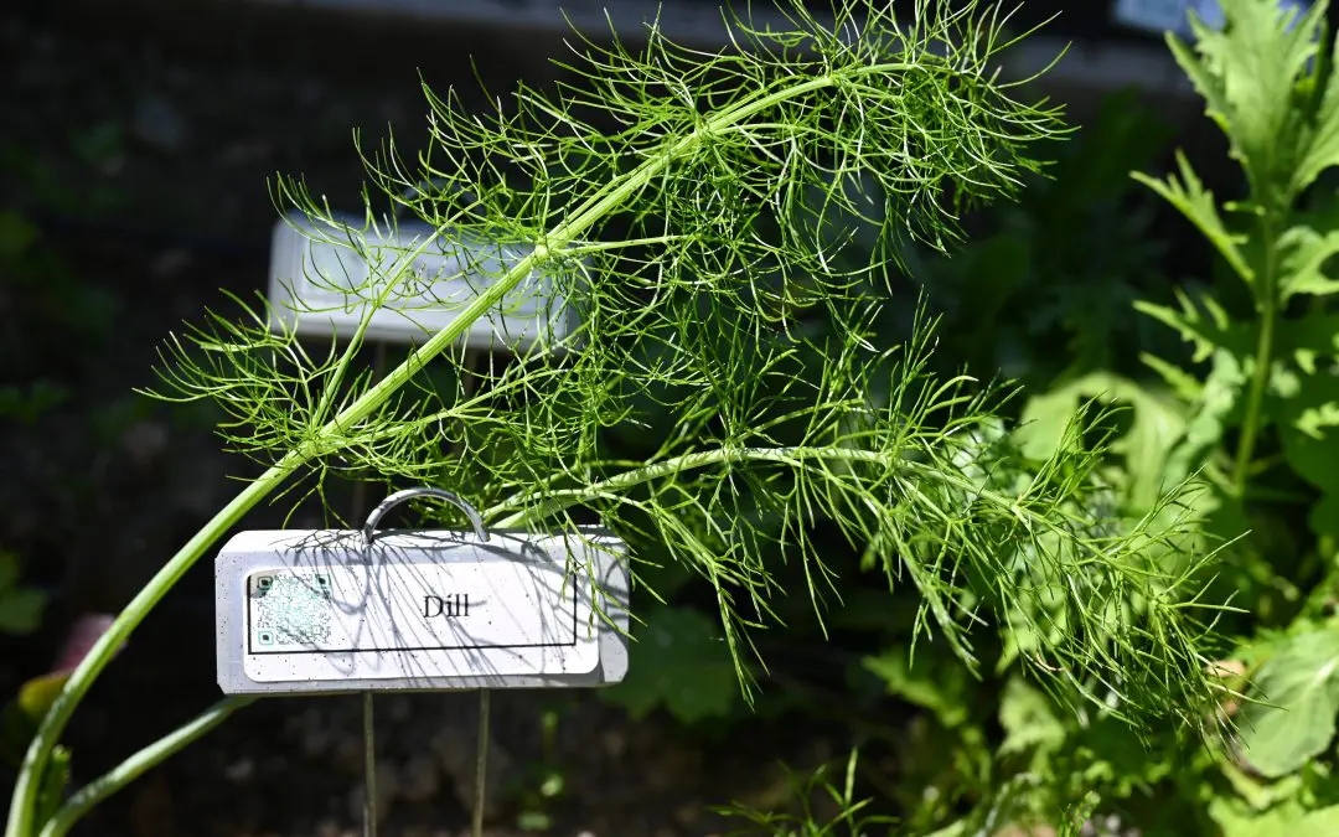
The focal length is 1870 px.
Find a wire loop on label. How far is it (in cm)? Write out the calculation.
Position in the image: (413, 496)
Edges: (367, 516), (474, 509)
Size in the image = sqrt((474 - 367)**2 + (516 - 509)**2) = 107 px
True size ~ 2.2 cm
Distance = focal length * true size / size in the image = 1870 * 2.2 / 107 = 38.4 cm
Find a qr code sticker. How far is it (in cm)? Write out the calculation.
Position in the image: (291, 609)
Edges: (252, 613), (332, 608)
Size in the image = sqrt((332 - 252)**2 + (613 - 608)**2) = 80 px
True size ~ 1.7 cm
Distance = focal length * true size / size in the image = 1870 * 1.7 / 80 = 39.7 cm
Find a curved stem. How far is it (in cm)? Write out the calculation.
Position in the image: (1259, 365)
Edges: (1240, 496), (1270, 220)
Size in the image = sqrt((1270 - 1240)**2 + (496 - 220)**2) = 278 px
True size ~ 8.4 cm
Distance = focal length * true size / size in the image = 1870 * 8.4 / 278 = 56.5 cm
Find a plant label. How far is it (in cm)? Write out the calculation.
Position in the image: (419, 613)
Edges: (218, 613), (624, 608)
Size in the image = sqrt((624 - 218)**2 + (613 - 608)**2) = 406 px
True size ~ 8.5 cm
Distance = focal length * true size / size in the image = 1870 * 8.5 / 406 = 39.2 cm
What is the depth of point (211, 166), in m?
0.789
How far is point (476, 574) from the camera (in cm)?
39.0
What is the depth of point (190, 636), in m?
0.615
